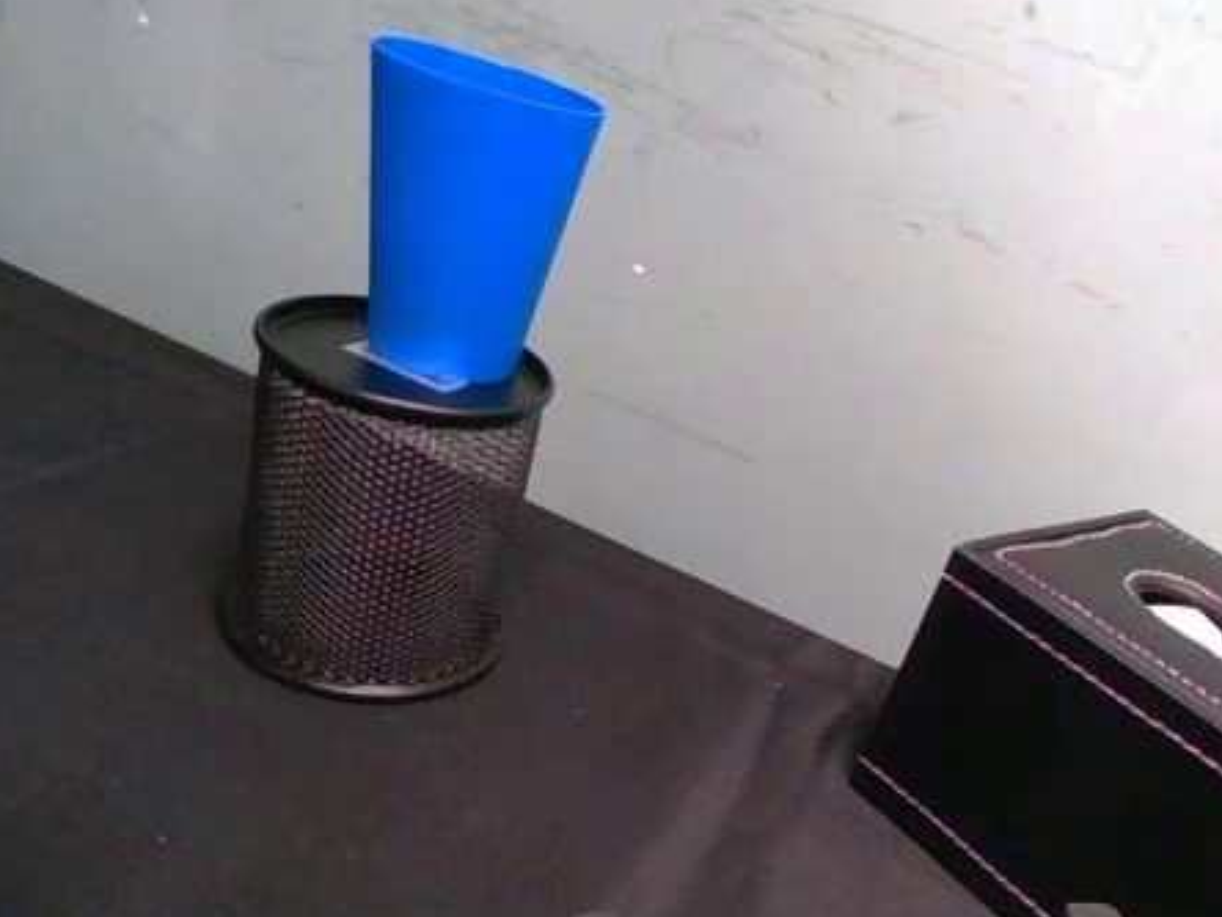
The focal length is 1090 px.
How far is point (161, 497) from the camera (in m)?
0.387
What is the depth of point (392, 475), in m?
0.293
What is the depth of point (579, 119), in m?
0.282
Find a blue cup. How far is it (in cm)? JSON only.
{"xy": [480, 141], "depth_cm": 27.5}
